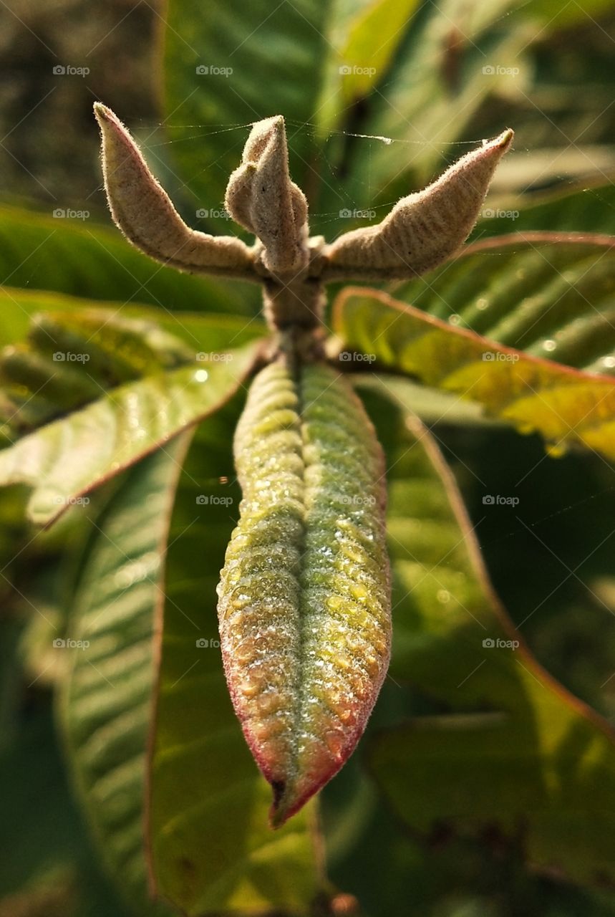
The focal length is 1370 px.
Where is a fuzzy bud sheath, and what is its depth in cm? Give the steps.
Location: (421, 222)
Edges: (327, 277), (510, 143)
Apparent span = √((510 - 327)² + (277 - 143)²) = 227 px
True span ≈ 2.5 cm
Distance from the camera = focal length · true span / apparent span = 1370 · 2.5 / 227 = 15.1 cm
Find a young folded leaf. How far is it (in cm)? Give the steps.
Location: (306, 577)
Edges: (281, 822), (310, 364)
Apparent span = √((310 - 281)² + (822 - 364)²) = 459 px
True span ≈ 4.8 cm
Distance from the camera = focal length · true span / apparent span = 1370 · 4.8 / 459 = 14.3 cm
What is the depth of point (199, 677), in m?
0.195
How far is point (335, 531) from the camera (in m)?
0.148
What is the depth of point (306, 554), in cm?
14.7
